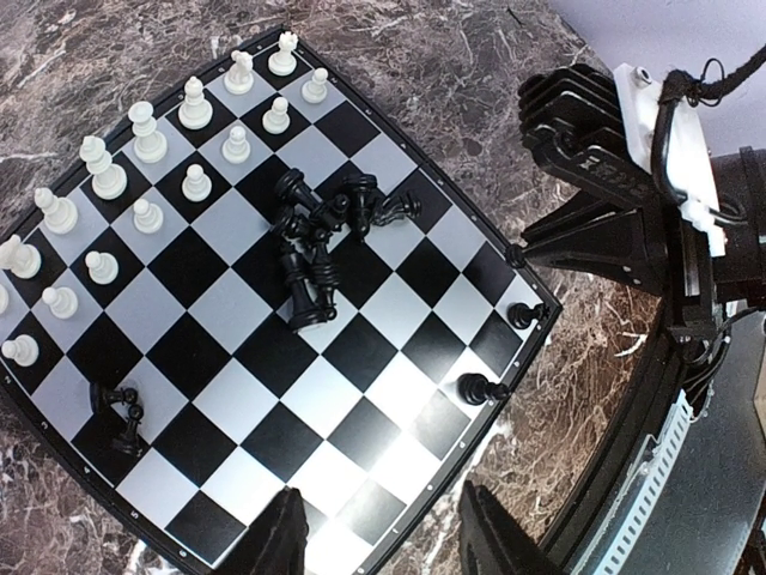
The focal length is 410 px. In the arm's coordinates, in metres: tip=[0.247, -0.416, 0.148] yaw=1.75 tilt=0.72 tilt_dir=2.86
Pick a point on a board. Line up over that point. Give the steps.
Board: at (344, 412)
Going straight down, the gripper lands at: (299, 441)
Gap right in the picture: about 0.023 m
Gap up in the picture: about 0.014 m
Picture right, in the arm's axes = (cos(yaw), sin(yaw)) = (cos(1.75), sin(1.75)) = (-0.178, 0.984)
Picture up, in the arm's axes = (-sin(yaw), cos(yaw)) = (-0.984, -0.178)
Move = gap right * picture right + gap up * picture up = 0.023 * (-0.178, 0.984) + 0.014 * (-0.984, -0.178) = (-0.018, 0.020) m
Target = tip + move = (0.247, -0.416) + (-0.018, 0.020) = (0.229, -0.396) m
Length of the move = sqrt((-0.018)^2 + 0.020^2) = 0.027 m
Lined up before moving (within 0.02 m)? 0.027 >= 0.02, so no
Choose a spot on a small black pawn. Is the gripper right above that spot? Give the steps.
Small black pawn: at (474, 388)
Going straight down, the gripper lands at: (299, 441)
Gap right in the picture: about 0.097 m
Gap up in the picture: about 0.025 m
Picture right, in the arm's axes = (cos(yaw), sin(yaw)) = (cos(1.75), sin(1.75)) = (-0.178, 0.984)
Picture up, in the arm's axes = (-sin(yaw), cos(yaw)) = (-0.984, -0.178)
Move = gap right * picture right + gap up * picture up = 0.097 * (-0.178, 0.984) + 0.025 * (-0.984, -0.178) = (-0.042, 0.091) m
Target = tip + move = (0.247, -0.416) + (-0.042, 0.091) = (0.205, -0.325) m
Length of the move = sqrt((-0.042)^2 + 0.091^2) = 0.100 m
Lined up (within 0.02 m)? 0.100 >= 0.02, so no
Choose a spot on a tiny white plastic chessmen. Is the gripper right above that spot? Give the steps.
Tiny white plastic chessmen: at (60, 210)
Going straight down, the gripper lands at: (299, 441)
Gap right in the picture: about -0.132 m
Gap up in the picture: about 0.108 m
Picture right, in the arm's axes = (cos(yaw), sin(yaw)) = (cos(1.75), sin(1.75)) = (-0.178, 0.984)
Picture up, in the arm's axes = (-sin(yaw), cos(yaw)) = (-0.984, -0.178)
Move = gap right * picture right + gap up * picture up = -0.132 * (-0.178, 0.984) + 0.108 * (-0.984, -0.178) = (-0.083, -0.149) m
Target = tip + move = (0.247, -0.416) + (-0.083, -0.149) = (0.164, -0.565) m
Length of the move = sqrt((-0.083)^2 + (-0.149)^2) = 0.171 m
Lined up (within 0.02 m)? 0.171 >= 0.02, so no
